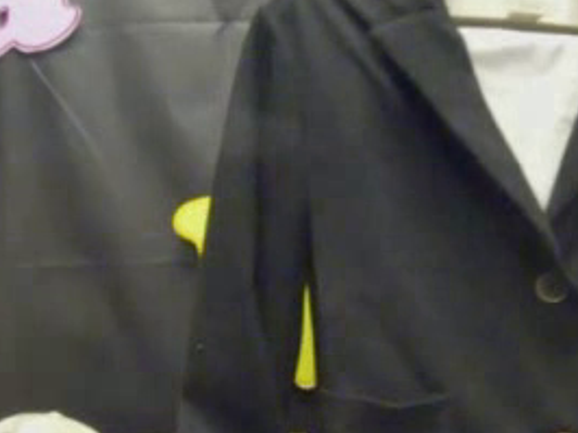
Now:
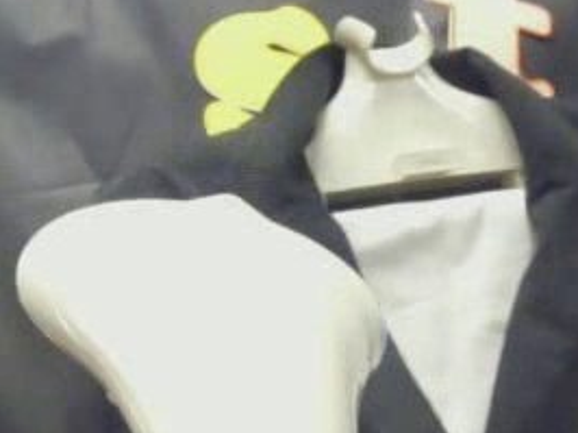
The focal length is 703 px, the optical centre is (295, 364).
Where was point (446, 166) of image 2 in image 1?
[541, 12]
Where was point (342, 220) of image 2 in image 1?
[461, 31]
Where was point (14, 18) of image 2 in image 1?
out of view
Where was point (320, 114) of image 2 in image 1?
out of view
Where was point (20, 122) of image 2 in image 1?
out of view
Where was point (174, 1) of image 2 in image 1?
out of view
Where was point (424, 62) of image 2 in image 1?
out of view
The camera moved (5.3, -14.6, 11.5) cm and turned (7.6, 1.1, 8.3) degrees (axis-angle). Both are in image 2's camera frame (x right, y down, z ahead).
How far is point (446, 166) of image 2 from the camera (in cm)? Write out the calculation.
Same point in image 1: (541, 12)
Lens distortion: too large to triangulate
Depth ≈ 41.6 cm
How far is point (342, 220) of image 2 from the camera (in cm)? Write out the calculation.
Same point in image 1: (461, 31)
Lens distortion: too large to triangulate
Depth ≈ 40.2 cm
